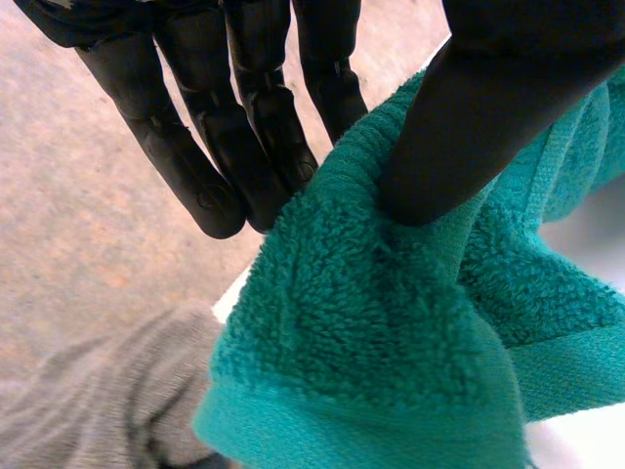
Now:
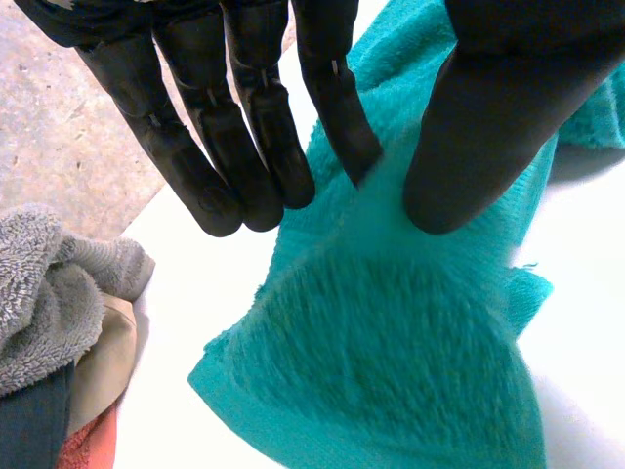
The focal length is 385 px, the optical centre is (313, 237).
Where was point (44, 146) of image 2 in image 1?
[163, 229]
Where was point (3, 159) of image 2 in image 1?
[133, 241]
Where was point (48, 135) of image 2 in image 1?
[167, 220]
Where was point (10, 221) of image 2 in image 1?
[190, 320]
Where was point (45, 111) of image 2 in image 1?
[167, 201]
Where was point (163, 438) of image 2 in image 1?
out of view
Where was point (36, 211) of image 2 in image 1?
[203, 309]
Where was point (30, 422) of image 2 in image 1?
out of view
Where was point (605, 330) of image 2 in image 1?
out of view
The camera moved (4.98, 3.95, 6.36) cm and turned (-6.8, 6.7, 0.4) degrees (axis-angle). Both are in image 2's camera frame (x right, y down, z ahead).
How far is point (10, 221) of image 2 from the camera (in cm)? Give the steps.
In image 1: (190, 320)
Lens distortion: small
With the camera's turn undone = (190, 320) rotated by (6.8, -6.7, -0.4) degrees = (142, 277)
Disparity in x = 142 - 10 = 132 px
Pixels from centre = 142 - 313 = -171 px
Depth = (focal length * move right - pixels from centre * move ahead) / disparity = (385 * 4.98 - (-171) * 6.36) / 132 = (1917.3 - (-1087.56)) / 132 = 3004.86 / 132 = 22.8 cm
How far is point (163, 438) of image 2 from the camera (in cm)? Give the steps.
In image 1: out of view, so can't triangulate
Depth: about 22.6 cm
